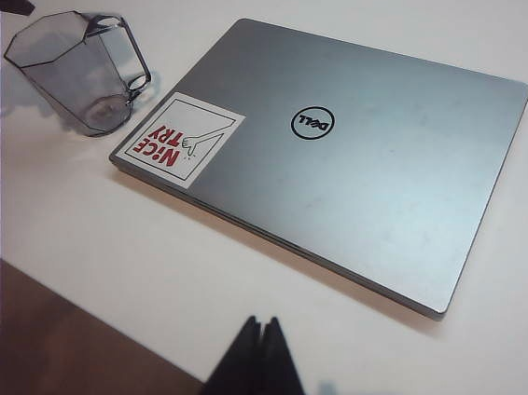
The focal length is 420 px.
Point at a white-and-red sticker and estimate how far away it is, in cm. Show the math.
Location: (177, 143)
Endpoints: (151, 171), (207, 103)
Apparent size = √((207 - 151)² + (171 - 103)²) = 88 px
True size ≈ 8.9 cm
Distance from the camera = focal length × true size / apparent size = 420 × 8.9 / 88 = 42.5 cm
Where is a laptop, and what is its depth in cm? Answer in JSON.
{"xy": [355, 155], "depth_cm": 36.2}
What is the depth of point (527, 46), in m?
0.436
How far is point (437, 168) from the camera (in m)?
0.343
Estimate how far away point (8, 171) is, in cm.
44.1
